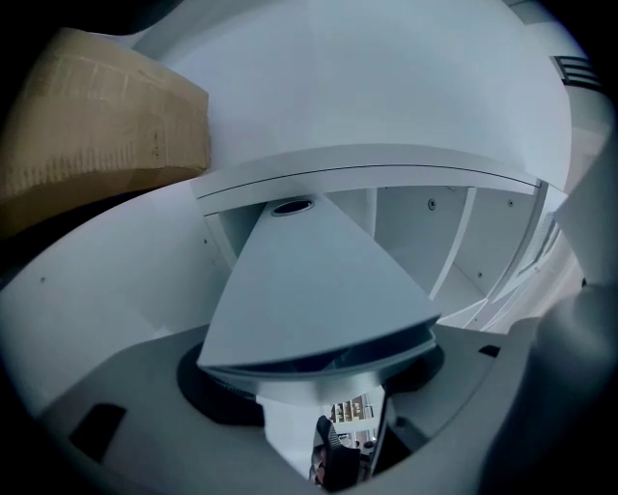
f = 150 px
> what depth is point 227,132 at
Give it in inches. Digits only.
9.1
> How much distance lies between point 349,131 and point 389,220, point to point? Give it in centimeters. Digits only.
20.2
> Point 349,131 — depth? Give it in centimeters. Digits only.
24.7
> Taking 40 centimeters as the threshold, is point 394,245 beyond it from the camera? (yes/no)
No
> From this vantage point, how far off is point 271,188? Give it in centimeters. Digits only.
9.7
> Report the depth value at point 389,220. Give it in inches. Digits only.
11.1
